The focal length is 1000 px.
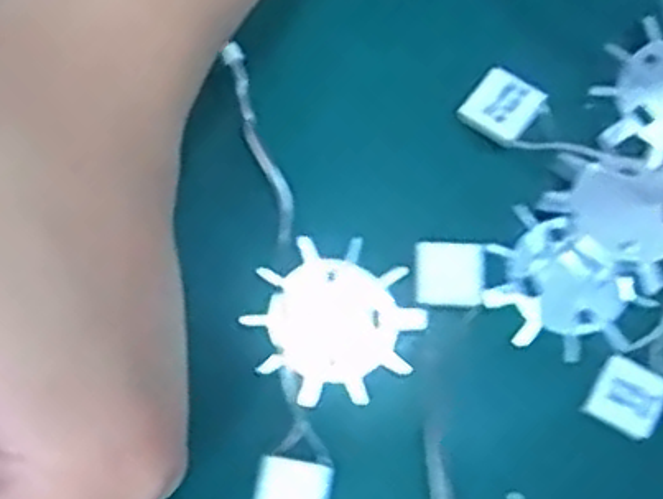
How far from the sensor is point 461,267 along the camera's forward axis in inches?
9.72

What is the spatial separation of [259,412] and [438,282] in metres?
0.054

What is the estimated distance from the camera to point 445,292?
0.246 m

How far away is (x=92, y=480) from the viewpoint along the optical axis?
0.165 m

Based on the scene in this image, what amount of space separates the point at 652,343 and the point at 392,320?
6.3cm

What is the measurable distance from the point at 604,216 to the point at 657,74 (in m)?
0.043

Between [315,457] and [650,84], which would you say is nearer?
[315,457]

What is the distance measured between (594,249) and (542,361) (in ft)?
0.098

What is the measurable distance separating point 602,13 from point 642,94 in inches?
1.01

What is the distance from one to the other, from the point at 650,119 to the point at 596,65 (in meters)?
0.020

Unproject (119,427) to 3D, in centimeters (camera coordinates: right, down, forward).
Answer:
(-3.6, 3.1, 16.9)

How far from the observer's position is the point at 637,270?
244 mm

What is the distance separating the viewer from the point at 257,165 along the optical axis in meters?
0.249

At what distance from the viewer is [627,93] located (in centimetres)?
25.8

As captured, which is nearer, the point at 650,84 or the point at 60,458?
the point at 60,458

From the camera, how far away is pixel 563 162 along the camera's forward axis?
0.252 m

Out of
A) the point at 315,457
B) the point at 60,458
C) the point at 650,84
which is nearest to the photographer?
the point at 60,458

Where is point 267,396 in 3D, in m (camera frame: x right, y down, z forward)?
(-0.015, 0.035, 0.236)

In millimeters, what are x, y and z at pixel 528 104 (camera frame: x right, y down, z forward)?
(49, -36, 256)

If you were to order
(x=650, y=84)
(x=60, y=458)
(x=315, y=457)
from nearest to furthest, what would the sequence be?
(x=60, y=458)
(x=315, y=457)
(x=650, y=84)

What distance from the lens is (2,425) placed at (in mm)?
163

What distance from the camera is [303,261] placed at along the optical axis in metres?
0.245
